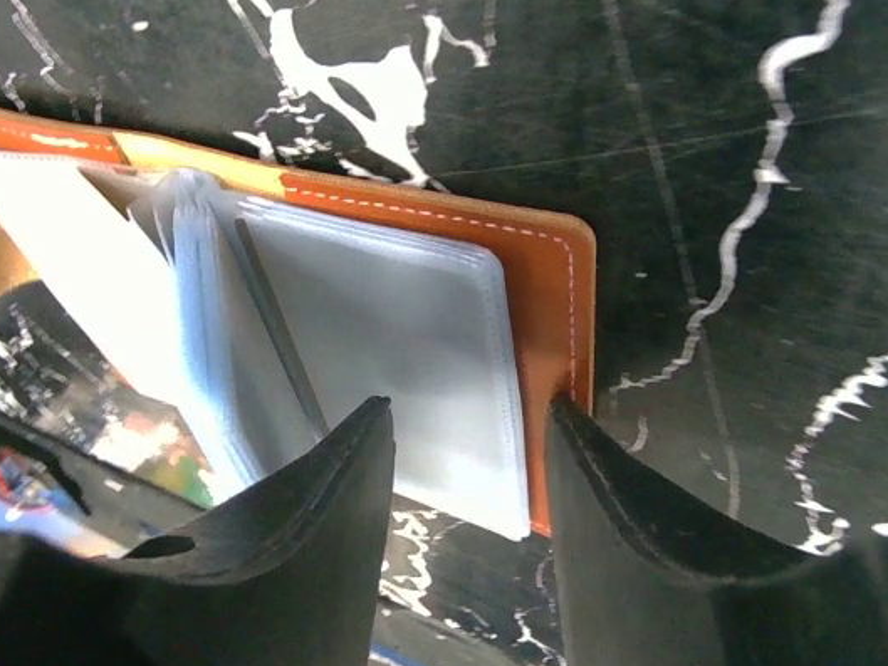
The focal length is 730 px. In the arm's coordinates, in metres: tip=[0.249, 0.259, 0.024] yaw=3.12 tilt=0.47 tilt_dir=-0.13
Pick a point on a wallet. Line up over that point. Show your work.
Wallet: at (536, 242)
Where the gripper would land: (478, 390)
Offset right in the image ≈ 0.008 m
Offset up in the image ≈ 0.042 m
Image right, in the arm's axes = (cos(yaw), sin(yaw)) = (cos(3.12), sin(3.12)) = (-1.000, 0.022)
Image up, in the arm's axes = (-sin(yaw), cos(yaw)) = (-0.022, -1.000)
Move = offset right × image right + offset up × image up = 0.008 × (-1.000, 0.022) + 0.042 × (-0.022, -1.000) = (-0.009, -0.042) m
New position = tip + move = (0.249, 0.259) + (-0.009, -0.042) = (0.240, 0.217) m
Distance to move = √((-0.009)² + (-0.042)²) = 0.043 m
Lined up before the move (within 0.02 m)? 0.043 ≥ 0.02, so no
